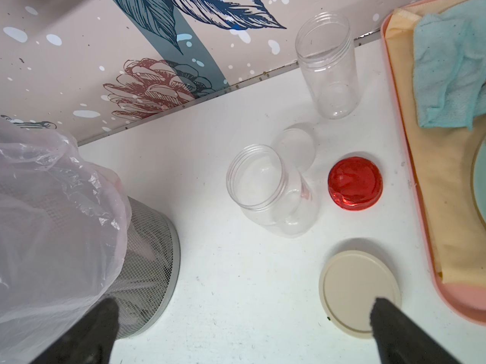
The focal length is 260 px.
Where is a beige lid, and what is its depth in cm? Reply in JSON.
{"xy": [356, 279], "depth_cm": 27.9}
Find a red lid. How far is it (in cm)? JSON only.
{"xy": [353, 179], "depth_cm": 31.9}
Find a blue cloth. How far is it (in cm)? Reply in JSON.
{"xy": [465, 40], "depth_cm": 30.5}
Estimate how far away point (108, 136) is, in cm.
63.6
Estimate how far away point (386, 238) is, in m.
0.290
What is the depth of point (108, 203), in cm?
26.2
